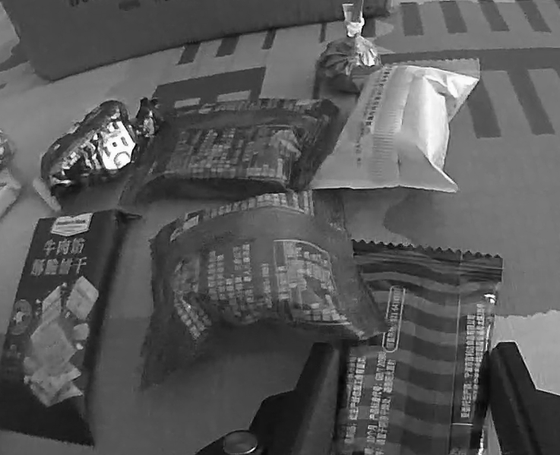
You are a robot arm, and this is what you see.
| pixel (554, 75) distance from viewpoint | 175 mm |
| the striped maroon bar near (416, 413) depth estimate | 102 mm |
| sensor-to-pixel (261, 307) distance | 119 mm |
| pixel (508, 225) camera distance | 139 mm |
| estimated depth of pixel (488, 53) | 193 mm |
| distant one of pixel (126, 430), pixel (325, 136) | pixel (325, 136) |
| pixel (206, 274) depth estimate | 124 mm |
